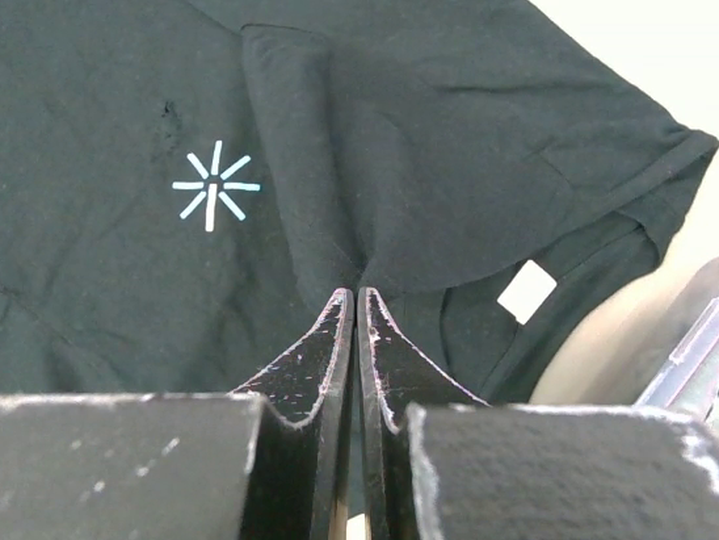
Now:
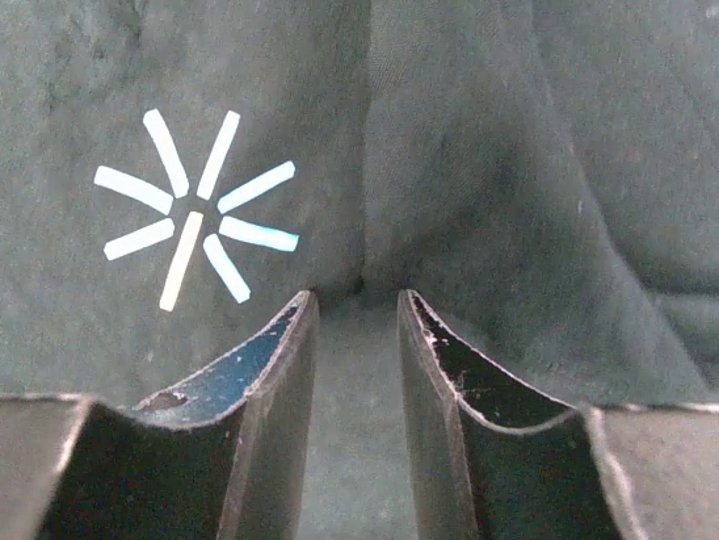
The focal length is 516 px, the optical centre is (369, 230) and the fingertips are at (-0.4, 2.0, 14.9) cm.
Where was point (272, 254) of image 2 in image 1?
[250, 193]
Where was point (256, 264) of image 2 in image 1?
[244, 199]
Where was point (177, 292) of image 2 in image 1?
[212, 221]
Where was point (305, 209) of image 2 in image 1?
[259, 172]
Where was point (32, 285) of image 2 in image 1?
[154, 242]
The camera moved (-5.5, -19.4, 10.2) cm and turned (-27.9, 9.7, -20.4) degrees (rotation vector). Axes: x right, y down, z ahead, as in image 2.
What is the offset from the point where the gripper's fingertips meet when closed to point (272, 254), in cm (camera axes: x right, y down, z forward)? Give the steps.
Match in image 1: (250, 193)
Lens distortion: small
Without the rotation = (250, 193) rotated by (27.9, -9.7, 20.4) degrees = (197, -172)
Shift in y = -172 − 254 = -426 px
Pixels from centre = -172 − 230 = -402 px
Depth = (focal length × move down − pixels from centre × move ahead) ÷ shift = (516 × (-19.4) − (-402) × 10.2) ÷ (-426) = (-10010.4 − (-4100.4)) ÷ (-426) = -5910 ÷ (-426) = 13.9 cm
Right of the camera = (x − centre x) × depth ÷ focal length = (272 − 369) × 13.9 ÷ 516 = -2.6 cm
Down from the camera = (y − centre y) × depth ÷ focal length = (254 − 230) × 13.9 ÷ 516 = 0.6 cm
From the fingertips = (right, down, depth) − fingertips = (-2.6, 0.6, 13.9) − (-0.4, 2.0, 14.9) = (-2.2, -1.4, -1.0) cm
Is that point where the fingertips would close? maybe
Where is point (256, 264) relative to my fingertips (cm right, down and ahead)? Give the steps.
Match in image 1: (244, 199)
Lens distortion: small
Without the rotation = (244, 199) rotated by (27.9, -9.7, 20.4) degrees = (188, -167)
Shift in y = -167 − 264 = -431 px
Pixels from centre = -167 − 230 = -397 px
Depth = (focal length × move down − pixels from centre × move ahead) ÷ shift = (516 × (-19.4) − (-397) × 10.2) ÷ (-431) = (-10010.4 − (-4049.4)) ÷ (-431) = -5961 ÷ (-431) = 13.8 cm
Right of the camera = (x − centre x) × depth ÷ focal length = (256 − 369) × 13.8 ÷ 516 = -3.0 cm
Down from the camera = (y − centre y) × depth ÷ focal length = (264 − 230) × 13.8 ÷ 516 = 0.9 cm
From the fingertips = (right, down, depth) − fingertips = (-3.0, 0.9, 13.8) − (-0.4, 2.0, 14.9) = (-2.6, -1.1, -1.1) cm
Is that point where the fingertips would close? maybe
